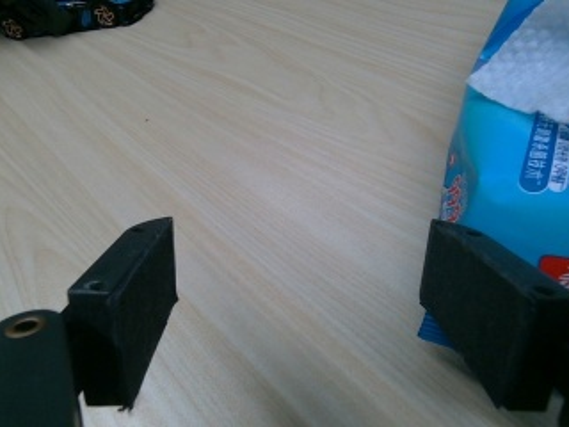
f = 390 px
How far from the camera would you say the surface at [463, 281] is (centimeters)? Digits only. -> 8.3
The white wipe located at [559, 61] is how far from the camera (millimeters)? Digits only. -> 122
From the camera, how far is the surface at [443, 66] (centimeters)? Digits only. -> 24.2
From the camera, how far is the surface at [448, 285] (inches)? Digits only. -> 3.5
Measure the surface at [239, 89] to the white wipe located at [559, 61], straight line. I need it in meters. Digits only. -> 0.175
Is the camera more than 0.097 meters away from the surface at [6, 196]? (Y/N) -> Y.
